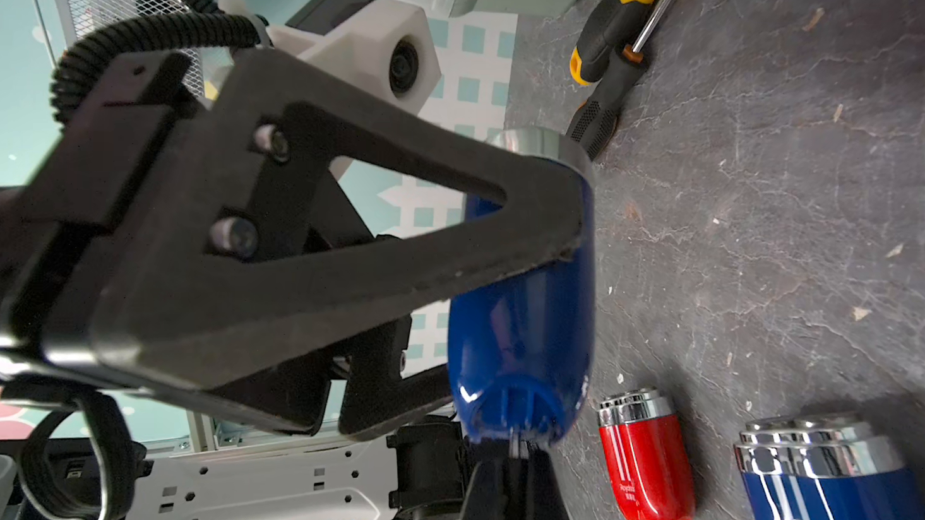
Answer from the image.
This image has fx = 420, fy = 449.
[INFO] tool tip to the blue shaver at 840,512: 11.9 centimetres
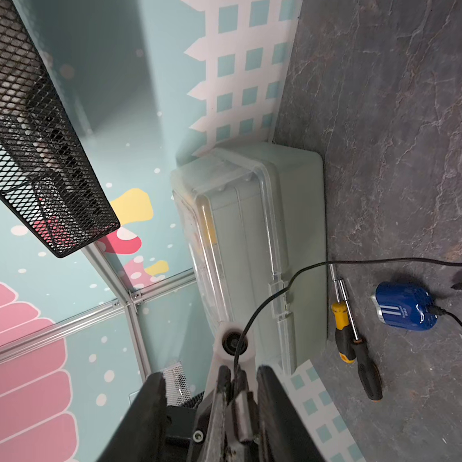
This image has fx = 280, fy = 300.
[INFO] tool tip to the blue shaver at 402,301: 34.2 centimetres
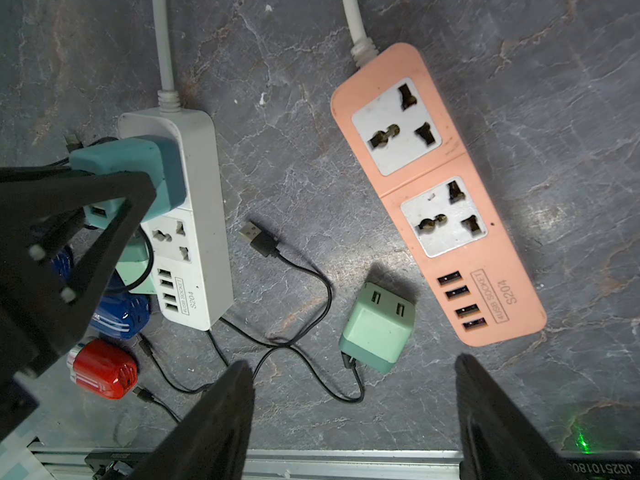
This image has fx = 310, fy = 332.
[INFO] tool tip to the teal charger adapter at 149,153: 16.5 centimetres
